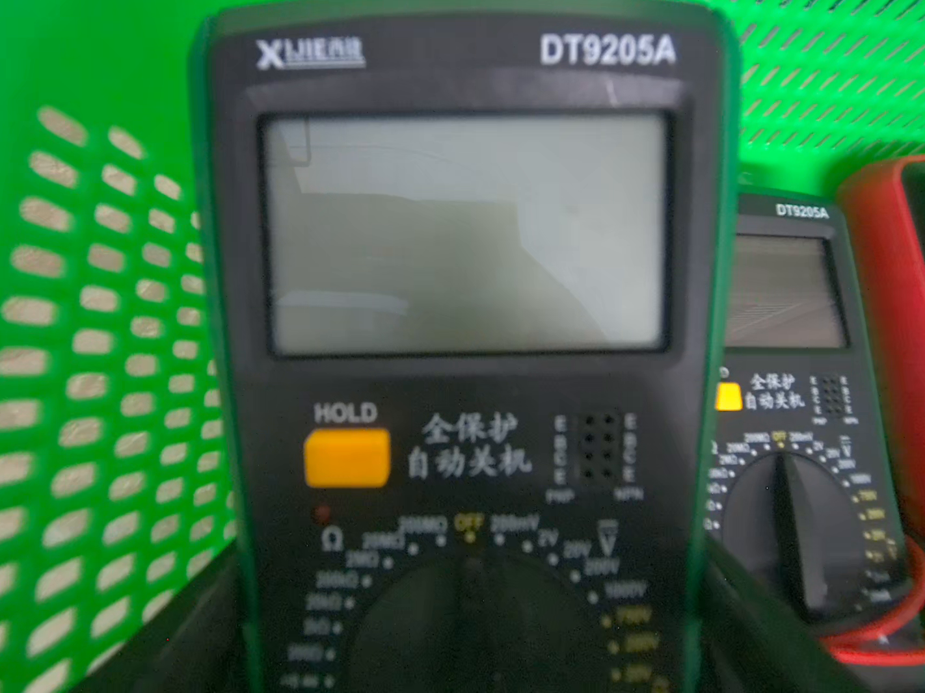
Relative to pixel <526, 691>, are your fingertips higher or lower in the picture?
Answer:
Higher.
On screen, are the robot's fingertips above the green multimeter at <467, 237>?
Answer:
No.
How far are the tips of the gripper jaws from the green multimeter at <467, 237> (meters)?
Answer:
0.066 m.
